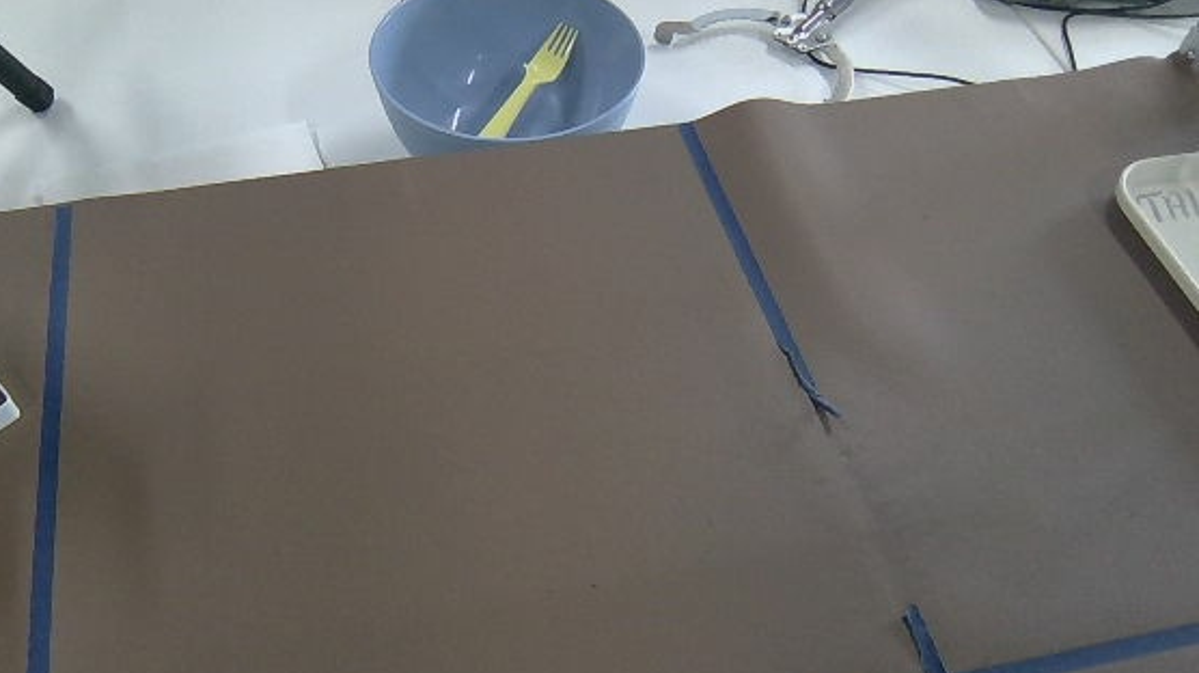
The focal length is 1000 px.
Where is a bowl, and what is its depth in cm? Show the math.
Pixel: (453, 48)
Edge pixels: (373, 75), (640, 40)
Apparent size = sqrt((640 - 373)**2 + (75 - 40)**2) = 269 px
Actual size ~ 19.2 cm
Distance = focal length * actual size / apparent size = 1000 * 19.2 / 269 = 71.4 cm
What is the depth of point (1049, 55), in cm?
86.7
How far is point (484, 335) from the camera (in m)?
0.56
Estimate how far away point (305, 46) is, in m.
0.86
